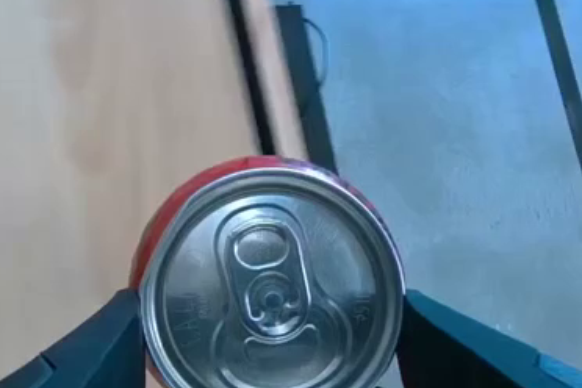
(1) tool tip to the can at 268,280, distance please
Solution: 1.1 centimeters
